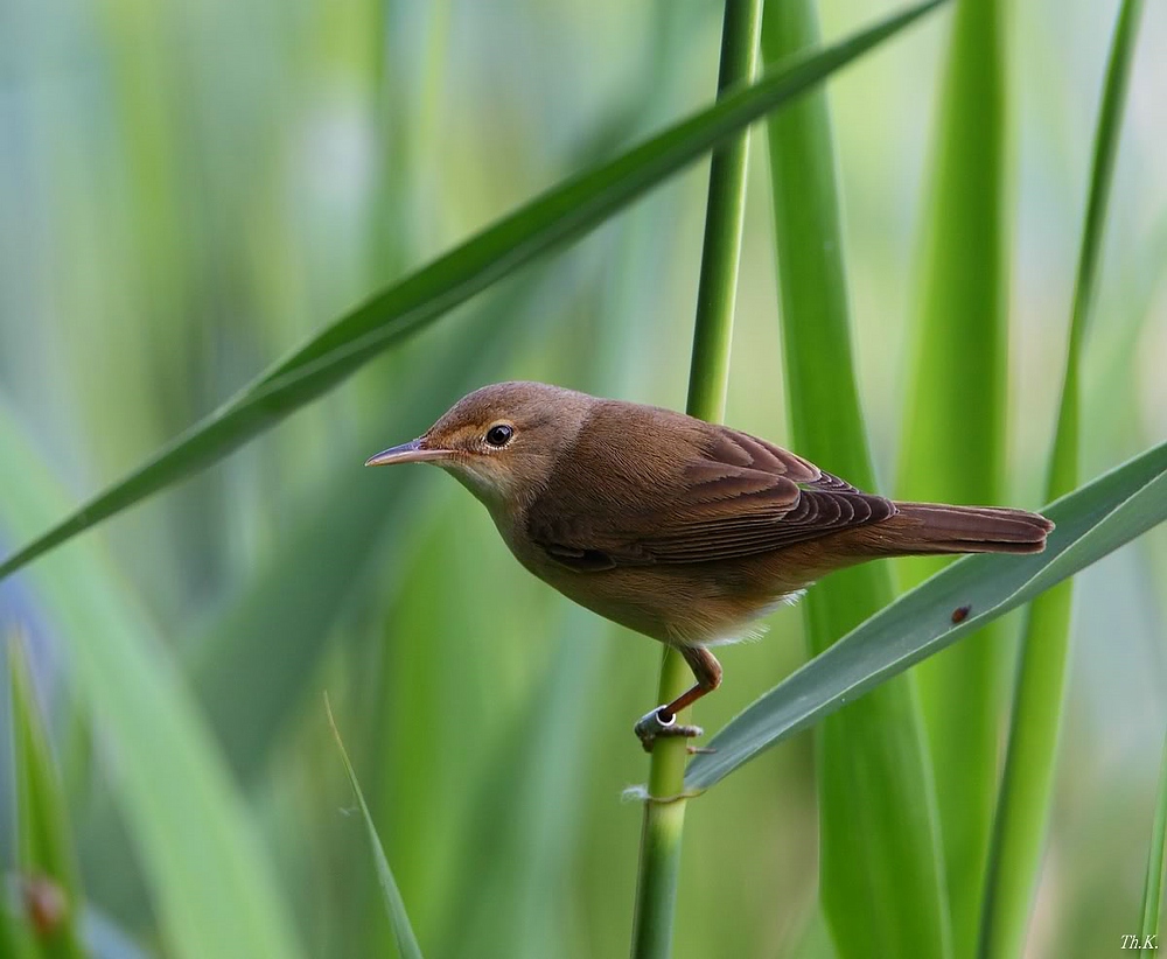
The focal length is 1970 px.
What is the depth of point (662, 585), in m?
0.362
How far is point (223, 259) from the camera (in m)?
0.511
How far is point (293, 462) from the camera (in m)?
0.483
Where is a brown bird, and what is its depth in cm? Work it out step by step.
Location: (679, 518)
Edge pixels: (371, 457), (1039, 551)
Size in the image = √((1039 − 371)² + (551 − 457)²) = 675 px
Physical size ≈ 12.5 cm
Depth = focal length × physical size ÷ size in the image = 1970 × 12.5 ÷ 675 = 36.5 cm
